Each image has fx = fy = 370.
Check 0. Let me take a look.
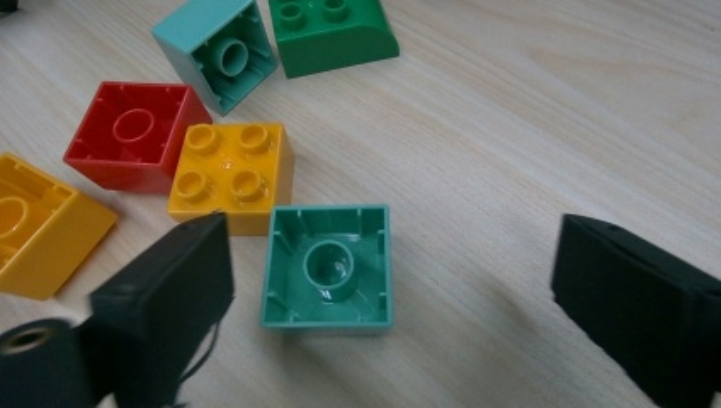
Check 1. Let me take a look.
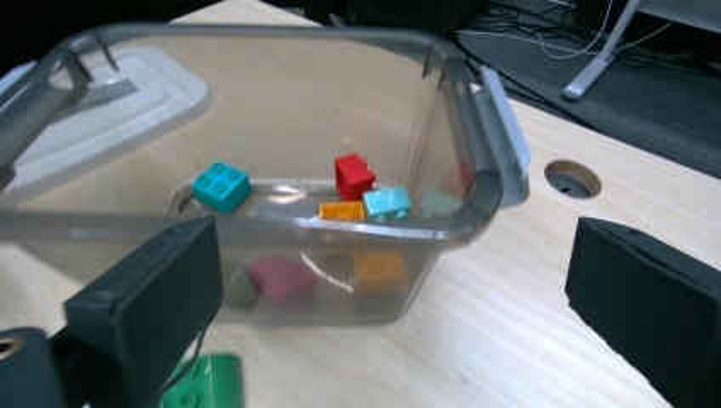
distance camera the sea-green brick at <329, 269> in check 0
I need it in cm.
11.2 centimeters
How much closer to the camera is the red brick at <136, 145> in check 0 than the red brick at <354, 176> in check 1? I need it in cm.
16.6 centimeters
